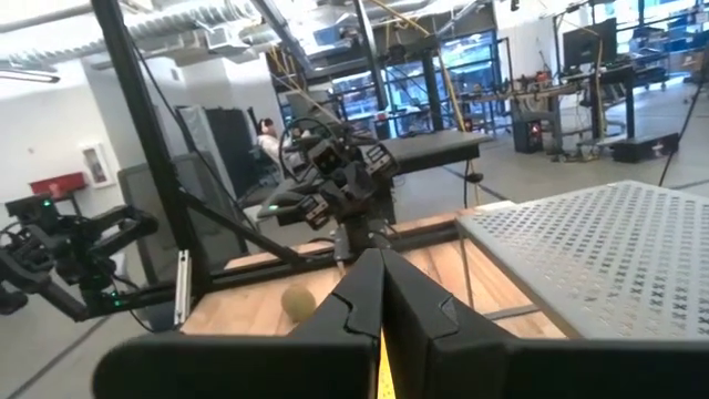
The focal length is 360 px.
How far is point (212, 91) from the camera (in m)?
5.323
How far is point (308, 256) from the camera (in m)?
0.796
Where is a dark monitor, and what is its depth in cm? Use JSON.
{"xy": [582, 45], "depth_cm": 396.5}
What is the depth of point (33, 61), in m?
4.258
